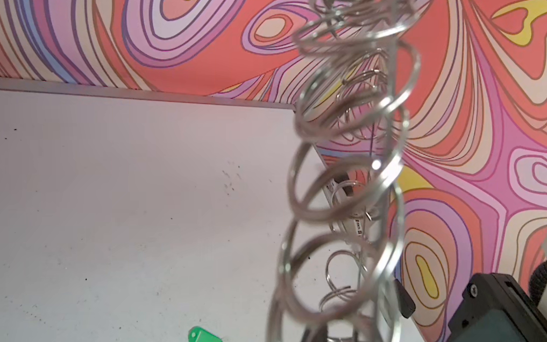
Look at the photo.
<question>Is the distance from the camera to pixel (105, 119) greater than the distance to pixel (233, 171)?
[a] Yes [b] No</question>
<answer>b</answer>
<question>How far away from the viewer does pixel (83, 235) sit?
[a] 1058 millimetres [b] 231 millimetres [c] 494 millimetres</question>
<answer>c</answer>
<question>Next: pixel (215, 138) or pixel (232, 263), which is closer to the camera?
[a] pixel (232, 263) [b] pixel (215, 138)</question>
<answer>a</answer>
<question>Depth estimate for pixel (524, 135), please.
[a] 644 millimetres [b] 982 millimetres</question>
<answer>a</answer>
